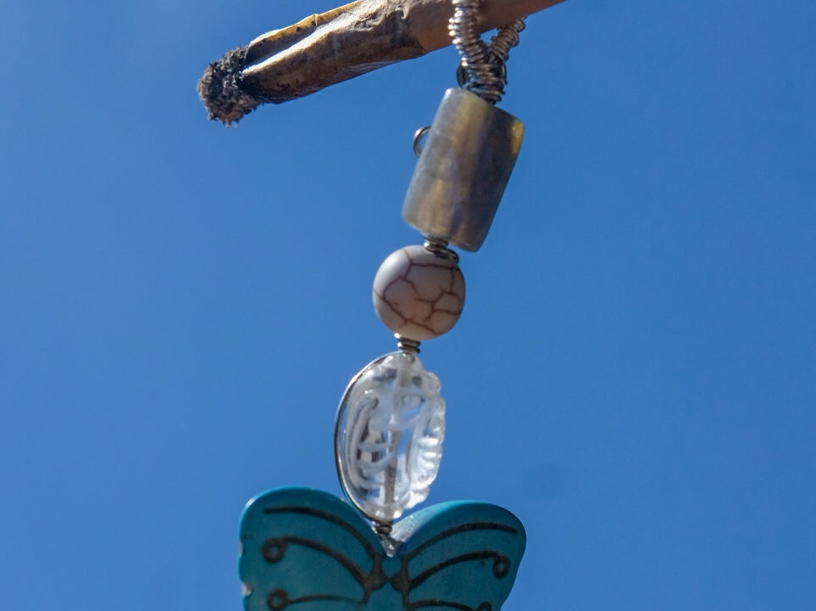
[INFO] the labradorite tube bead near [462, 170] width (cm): 1.2
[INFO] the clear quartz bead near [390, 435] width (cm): 1.3
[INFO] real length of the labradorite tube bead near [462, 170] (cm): 1.9
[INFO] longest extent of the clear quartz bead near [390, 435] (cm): 2.2
